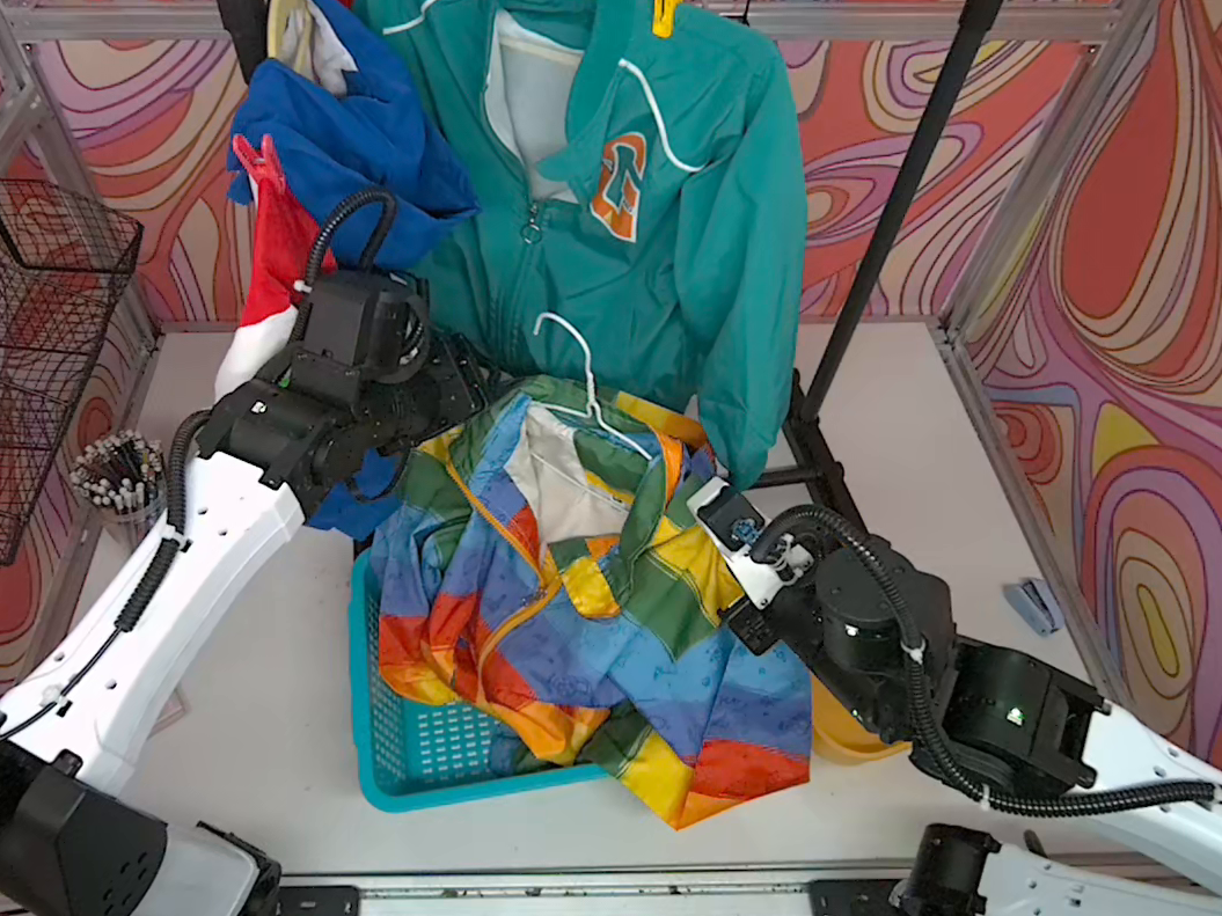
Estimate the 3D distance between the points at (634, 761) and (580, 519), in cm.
21.5
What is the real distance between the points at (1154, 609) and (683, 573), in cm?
56.6
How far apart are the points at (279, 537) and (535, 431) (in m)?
0.315
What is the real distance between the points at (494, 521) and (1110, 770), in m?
0.480
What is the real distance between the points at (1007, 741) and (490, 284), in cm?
55.0
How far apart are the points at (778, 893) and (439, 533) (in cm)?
45.7
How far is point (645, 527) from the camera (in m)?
0.671
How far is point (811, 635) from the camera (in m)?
0.564
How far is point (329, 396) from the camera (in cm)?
55.2
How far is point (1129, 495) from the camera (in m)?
0.919
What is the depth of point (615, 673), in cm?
73.1
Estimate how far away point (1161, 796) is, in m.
0.456
